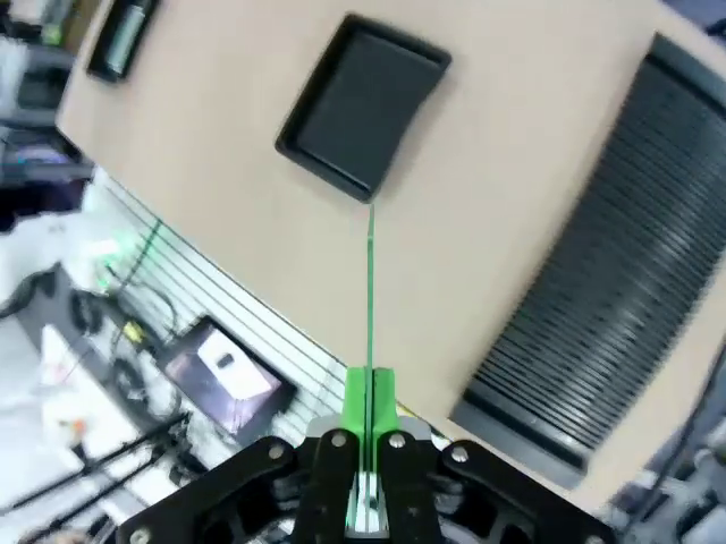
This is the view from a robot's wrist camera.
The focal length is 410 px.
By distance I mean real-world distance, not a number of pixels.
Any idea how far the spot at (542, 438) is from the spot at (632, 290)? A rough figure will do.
A straight line from the spot at (542, 438) to the spot at (632, 290) would be 189 millimetres long.
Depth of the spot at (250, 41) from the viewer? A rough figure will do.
The spot at (250, 41) lies at roughly 476 millimetres from the camera.
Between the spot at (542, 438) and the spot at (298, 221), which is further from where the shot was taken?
As for the spot at (298, 221) and the spot at (542, 438), the farther away is the spot at (298, 221).
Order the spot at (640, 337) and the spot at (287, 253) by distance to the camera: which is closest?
Comparing the spot at (640, 337) with the spot at (287, 253), the nearer to the camera is the spot at (640, 337).
